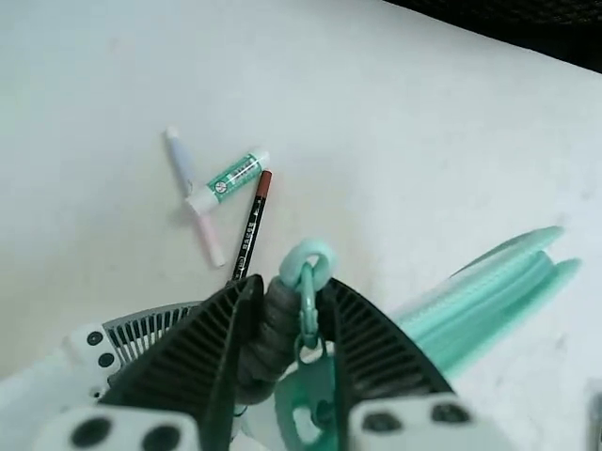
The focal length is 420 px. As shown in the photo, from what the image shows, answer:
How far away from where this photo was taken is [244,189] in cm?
37.2

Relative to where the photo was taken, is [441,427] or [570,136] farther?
[570,136]

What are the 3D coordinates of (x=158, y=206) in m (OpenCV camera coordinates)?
(-0.133, -0.017, 0.371)

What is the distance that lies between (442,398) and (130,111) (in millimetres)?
395

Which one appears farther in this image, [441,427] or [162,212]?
[162,212]

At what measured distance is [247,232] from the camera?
14.11 inches

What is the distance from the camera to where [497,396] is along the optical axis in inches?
12.49

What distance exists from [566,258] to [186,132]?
34.2 centimetres

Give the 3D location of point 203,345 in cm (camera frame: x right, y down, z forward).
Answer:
(-2.5, 2.8, 10.1)

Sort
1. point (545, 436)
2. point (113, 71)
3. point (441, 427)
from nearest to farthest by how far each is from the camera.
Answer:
point (441, 427) < point (545, 436) < point (113, 71)

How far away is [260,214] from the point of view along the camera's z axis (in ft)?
1.189

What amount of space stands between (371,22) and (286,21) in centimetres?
8.2

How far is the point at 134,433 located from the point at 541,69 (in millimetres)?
437

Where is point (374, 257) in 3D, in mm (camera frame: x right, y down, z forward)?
(53, 27, 350)

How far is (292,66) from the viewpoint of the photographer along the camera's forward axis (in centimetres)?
40.2

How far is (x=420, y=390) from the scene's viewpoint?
87mm

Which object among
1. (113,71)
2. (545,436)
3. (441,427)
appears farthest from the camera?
(113,71)

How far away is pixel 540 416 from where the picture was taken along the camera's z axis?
31.2 cm

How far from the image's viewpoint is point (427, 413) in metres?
0.080

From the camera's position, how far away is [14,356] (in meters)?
0.341

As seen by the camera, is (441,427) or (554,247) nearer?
(441,427)

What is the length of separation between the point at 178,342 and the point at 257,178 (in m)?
0.282

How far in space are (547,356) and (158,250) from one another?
321 mm
